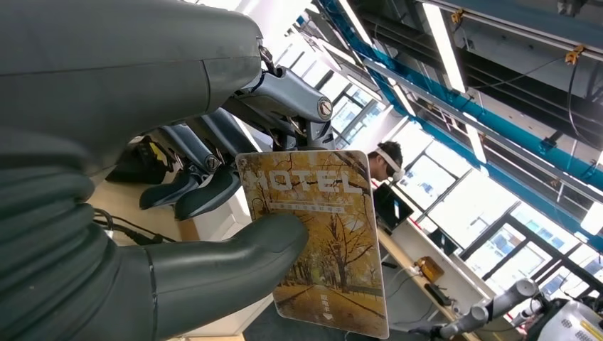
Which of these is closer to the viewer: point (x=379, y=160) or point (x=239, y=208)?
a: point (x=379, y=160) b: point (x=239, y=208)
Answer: b
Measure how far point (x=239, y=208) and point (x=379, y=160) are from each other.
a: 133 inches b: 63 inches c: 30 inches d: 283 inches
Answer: b
